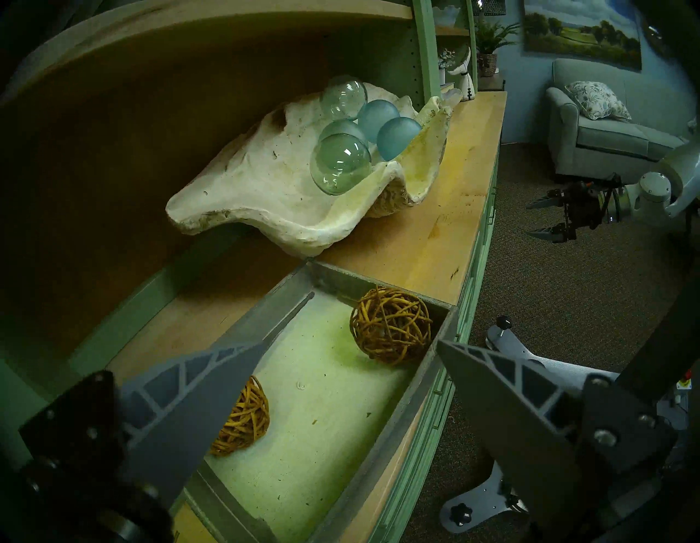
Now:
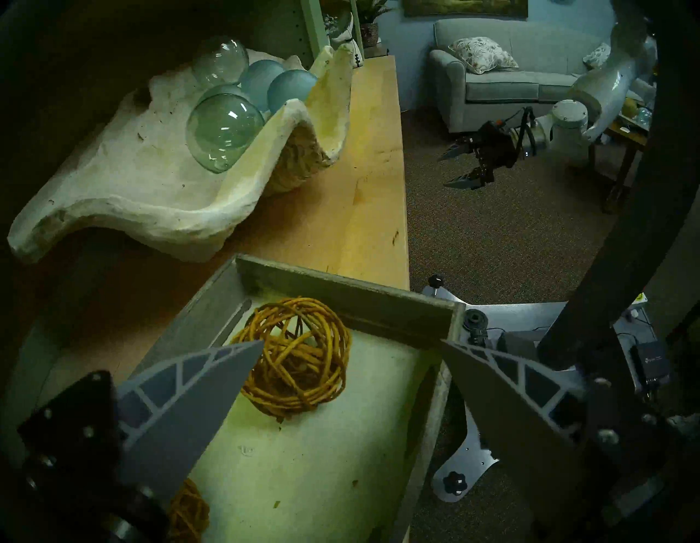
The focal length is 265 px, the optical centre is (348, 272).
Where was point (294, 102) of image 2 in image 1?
[393, 164]
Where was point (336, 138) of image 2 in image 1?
[425, 184]
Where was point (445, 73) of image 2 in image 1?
[559, 114]
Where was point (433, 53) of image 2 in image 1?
[550, 91]
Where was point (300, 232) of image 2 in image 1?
[380, 252]
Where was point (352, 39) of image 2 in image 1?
[467, 72]
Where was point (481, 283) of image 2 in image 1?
[553, 336]
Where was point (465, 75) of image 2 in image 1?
[578, 118]
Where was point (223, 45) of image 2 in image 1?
[348, 85]
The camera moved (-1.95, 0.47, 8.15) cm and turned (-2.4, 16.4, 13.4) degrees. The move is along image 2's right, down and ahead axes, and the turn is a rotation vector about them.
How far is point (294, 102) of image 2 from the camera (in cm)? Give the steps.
Same point in image 1: (393, 164)
Lens distortion: too large to triangulate
Estimated depth ≈ 19.6 cm
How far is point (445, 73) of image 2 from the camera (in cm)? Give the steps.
Same point in image 1: (559, 114)
Lens distortion: too large to triangulate
Estimated depth ≈ 177.7 cm
